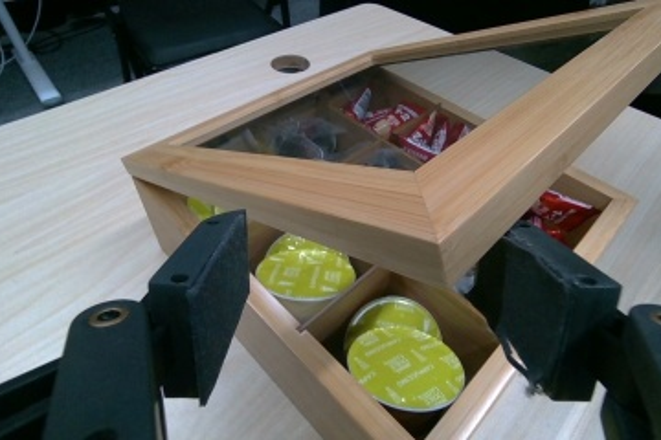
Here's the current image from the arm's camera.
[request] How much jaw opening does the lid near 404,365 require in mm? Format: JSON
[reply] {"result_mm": 53}
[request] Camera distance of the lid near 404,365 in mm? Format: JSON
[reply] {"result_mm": 182}
